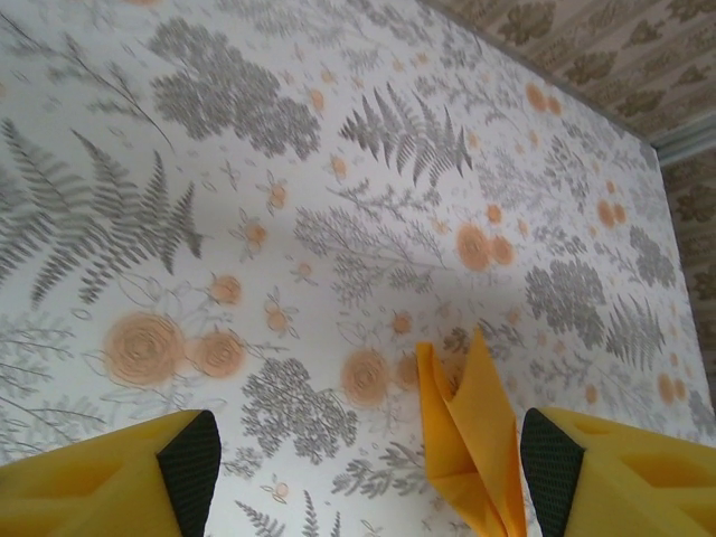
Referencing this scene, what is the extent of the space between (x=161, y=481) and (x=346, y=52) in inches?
15.18

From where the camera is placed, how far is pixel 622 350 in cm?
52.1

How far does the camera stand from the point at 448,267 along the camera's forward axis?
38.7cm

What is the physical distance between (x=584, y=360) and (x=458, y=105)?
1.005 ft

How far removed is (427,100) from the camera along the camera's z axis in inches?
16.88

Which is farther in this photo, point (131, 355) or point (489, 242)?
point (489, 242)

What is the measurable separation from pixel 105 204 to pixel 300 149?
14.0 cm

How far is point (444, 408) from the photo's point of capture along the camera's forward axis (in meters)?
0.34

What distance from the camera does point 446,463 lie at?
0.33 metres

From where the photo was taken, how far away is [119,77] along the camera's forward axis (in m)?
0.27

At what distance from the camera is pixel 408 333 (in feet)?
1.13

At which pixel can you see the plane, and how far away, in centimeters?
(476, 448), 32.0 centimeters

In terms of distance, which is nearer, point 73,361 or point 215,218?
point 73,361

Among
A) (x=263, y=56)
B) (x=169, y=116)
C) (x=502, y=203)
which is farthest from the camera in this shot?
(x=502, y=203)

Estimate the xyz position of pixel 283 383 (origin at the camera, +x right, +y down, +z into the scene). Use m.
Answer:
(-0.050, 0.073, 0.279)

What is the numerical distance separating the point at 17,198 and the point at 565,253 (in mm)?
499

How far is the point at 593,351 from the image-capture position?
0.49 m

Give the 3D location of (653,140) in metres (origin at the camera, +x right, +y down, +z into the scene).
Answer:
(0.524, -0.231, 0.773)
